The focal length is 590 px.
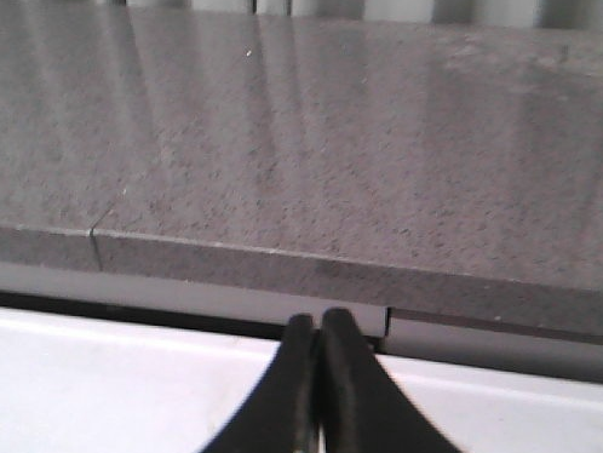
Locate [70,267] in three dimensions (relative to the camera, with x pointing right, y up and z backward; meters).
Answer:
(-0.178, -0.031, -0.471)

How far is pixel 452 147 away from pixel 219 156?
8.71 inches

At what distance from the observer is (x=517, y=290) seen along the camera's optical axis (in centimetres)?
41.0

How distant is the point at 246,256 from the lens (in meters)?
0.44

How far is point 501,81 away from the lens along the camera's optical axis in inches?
27.86

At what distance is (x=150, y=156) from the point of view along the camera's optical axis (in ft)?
1.79

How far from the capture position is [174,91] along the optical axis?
0.68 metres

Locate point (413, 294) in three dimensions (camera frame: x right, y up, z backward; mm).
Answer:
(80, -49, -429)

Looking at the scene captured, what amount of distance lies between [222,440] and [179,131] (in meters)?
0.54

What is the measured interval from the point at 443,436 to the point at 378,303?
37.0cm

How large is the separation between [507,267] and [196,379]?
0.798 feet

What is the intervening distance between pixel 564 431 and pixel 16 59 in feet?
2.40

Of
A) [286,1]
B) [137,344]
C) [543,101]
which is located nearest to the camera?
[137,344]

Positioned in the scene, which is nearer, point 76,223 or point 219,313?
point 76,223

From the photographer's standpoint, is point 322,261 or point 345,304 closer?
point 322,261

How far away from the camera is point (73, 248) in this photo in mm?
459

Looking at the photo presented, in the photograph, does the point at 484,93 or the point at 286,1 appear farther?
the point at 286,1

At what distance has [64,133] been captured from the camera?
1.920 ft

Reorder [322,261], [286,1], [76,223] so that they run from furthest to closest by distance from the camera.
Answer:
[286,1]
[76,223]
[322,261]

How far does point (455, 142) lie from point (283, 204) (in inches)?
7.89

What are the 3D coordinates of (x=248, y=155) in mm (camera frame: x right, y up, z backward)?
(-49, 66, -550)

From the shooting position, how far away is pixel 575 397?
44.7 centimetres

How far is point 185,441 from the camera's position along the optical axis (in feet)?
1.37
